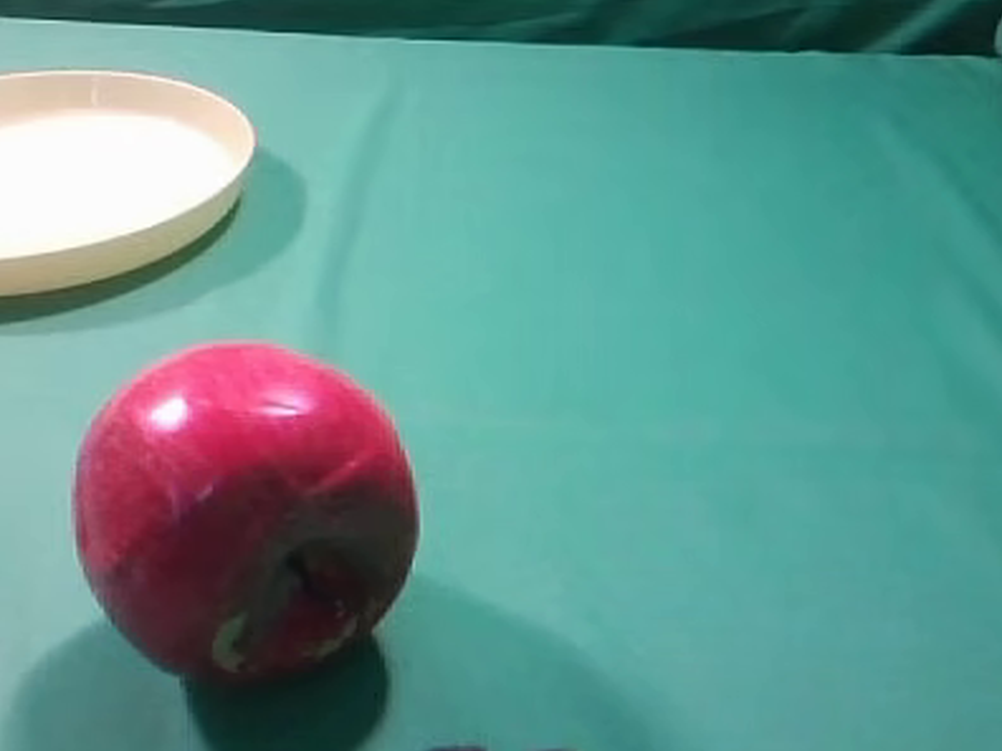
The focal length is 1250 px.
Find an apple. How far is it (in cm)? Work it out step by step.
Location: (246, 509)
Opposite edges: (74, 513), (418, 513)
Span in the image = 418 - 74 = 344 px
Physical span ≈ 7.7 cm
Distance = focal length · physical span / span in the image = 1250 · 7.7 / 344 = 28.0 cm
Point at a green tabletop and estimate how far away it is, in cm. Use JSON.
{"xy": [826, 410], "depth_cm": 40.4}
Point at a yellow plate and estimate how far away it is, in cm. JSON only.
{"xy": [11, 180], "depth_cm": 53.4}
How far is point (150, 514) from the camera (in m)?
0.26
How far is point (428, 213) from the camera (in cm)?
51.6
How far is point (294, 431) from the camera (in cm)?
26.7
